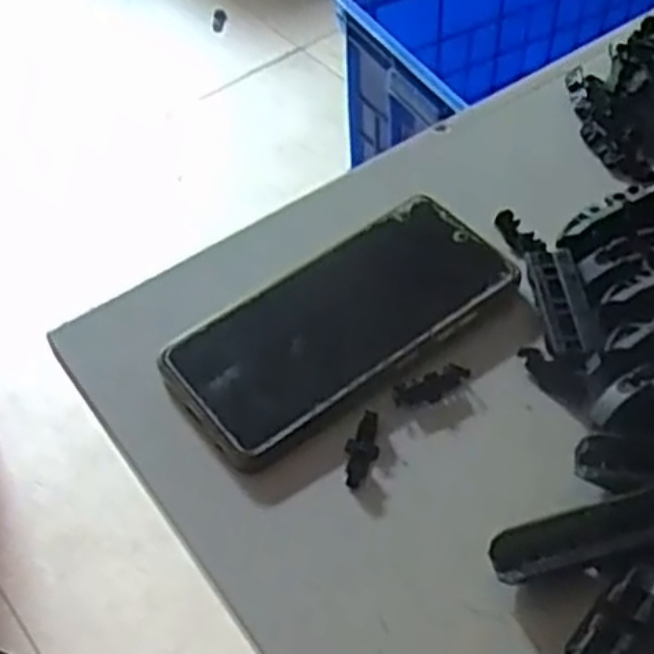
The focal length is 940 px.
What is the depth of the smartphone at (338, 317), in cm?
43.9
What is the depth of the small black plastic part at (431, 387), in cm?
42.5
